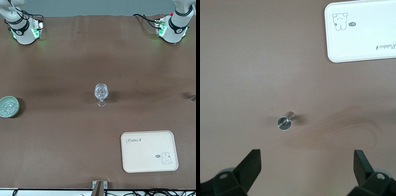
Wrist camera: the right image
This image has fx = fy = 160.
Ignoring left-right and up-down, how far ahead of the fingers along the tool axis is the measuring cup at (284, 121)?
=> 38.3 centimeters
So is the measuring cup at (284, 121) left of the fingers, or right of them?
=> left
